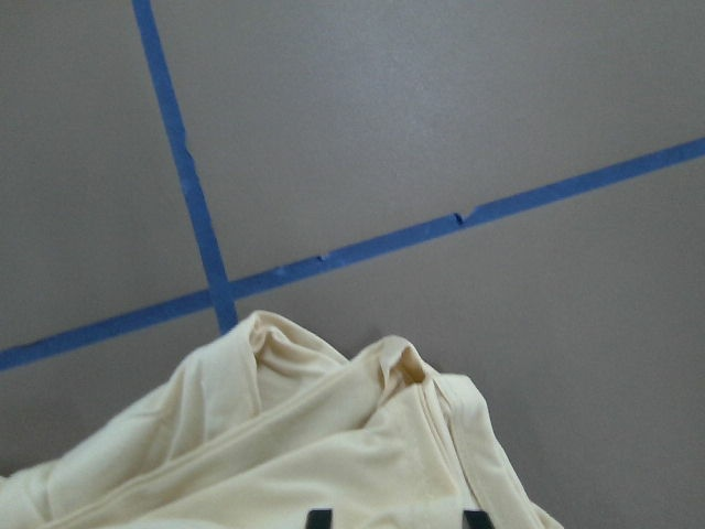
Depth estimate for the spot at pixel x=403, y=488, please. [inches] 8.7 inches
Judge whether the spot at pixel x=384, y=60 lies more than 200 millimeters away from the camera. yes
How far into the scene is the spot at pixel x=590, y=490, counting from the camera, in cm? 23.4 centimeters
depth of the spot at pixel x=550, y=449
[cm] 23.9 centimeters
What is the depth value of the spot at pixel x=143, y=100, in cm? 28.1 centimeters
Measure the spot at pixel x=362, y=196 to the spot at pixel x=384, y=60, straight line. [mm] 83 millimeters
